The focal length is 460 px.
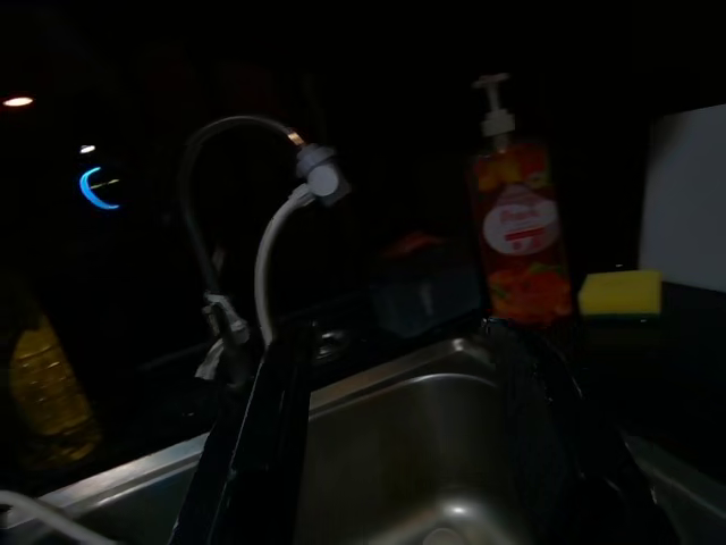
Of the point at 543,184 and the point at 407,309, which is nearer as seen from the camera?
the point at 543,184

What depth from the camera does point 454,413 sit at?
0.510 metres

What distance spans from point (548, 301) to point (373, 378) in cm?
21.0

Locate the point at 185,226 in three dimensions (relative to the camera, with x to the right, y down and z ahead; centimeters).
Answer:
(-18.7, -4.0, 48.7)

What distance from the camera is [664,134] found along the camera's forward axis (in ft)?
1.647

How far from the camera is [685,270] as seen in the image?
48.7cm

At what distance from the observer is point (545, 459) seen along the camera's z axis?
7.1 centimetres

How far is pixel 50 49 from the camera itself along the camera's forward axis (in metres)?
0.483

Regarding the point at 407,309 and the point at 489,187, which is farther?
the point at 407,309

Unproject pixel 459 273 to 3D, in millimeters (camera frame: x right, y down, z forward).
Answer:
(122, 11, 564)

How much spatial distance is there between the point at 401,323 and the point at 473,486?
19.9 centimetres

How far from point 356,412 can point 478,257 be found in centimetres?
23.8

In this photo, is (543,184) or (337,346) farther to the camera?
(337,346)

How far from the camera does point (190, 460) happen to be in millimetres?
472

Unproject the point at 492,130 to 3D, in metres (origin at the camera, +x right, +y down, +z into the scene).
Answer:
(0.136, -0.137, 0.469)

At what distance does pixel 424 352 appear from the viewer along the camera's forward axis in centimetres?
54.2

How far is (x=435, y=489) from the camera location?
522mm

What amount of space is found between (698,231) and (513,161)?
213mm

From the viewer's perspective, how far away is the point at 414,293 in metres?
0.552

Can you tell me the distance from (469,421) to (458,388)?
1.43 inches

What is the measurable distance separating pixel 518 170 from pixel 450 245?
0.434ft
